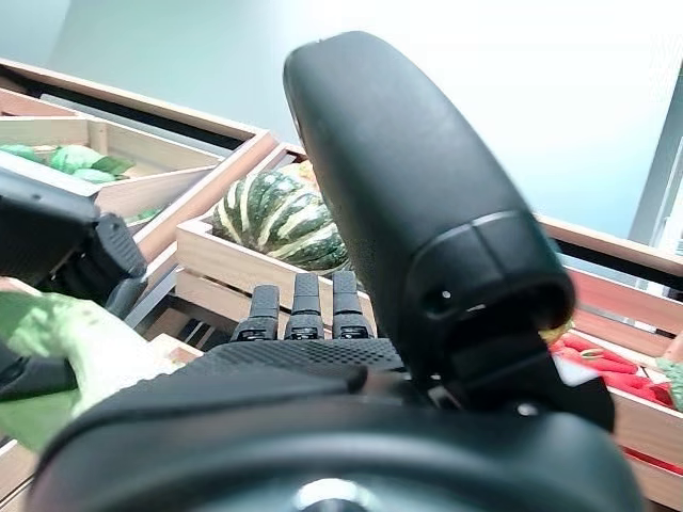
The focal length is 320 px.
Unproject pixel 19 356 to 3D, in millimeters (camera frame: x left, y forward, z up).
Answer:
(160, 161, -53)

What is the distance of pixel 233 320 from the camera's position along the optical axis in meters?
0.471

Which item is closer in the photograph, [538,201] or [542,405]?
[542,405]

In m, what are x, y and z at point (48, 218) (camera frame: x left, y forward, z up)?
(0.165, 0.185, 0.019)

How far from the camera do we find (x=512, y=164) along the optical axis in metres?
0.901

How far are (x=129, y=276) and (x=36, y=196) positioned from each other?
65 mm

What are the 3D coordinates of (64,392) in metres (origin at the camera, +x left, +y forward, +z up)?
(0.146, 0.172, -0.075)

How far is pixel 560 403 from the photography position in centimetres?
5.4

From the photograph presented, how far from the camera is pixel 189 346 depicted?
47.9 cm

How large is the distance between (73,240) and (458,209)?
0.232 m

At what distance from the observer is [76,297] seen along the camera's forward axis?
203 millimetres

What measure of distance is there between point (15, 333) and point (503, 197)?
0.790 feet

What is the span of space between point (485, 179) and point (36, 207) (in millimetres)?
230

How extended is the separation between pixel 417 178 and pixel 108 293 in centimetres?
21.9

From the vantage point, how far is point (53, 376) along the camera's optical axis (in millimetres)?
167

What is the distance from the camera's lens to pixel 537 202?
2.948 ft

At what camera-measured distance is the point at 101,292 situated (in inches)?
8.05

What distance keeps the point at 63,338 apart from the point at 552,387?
0.729 ft

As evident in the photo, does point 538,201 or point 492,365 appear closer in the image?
point 492,365

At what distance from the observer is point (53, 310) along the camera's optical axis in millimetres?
183
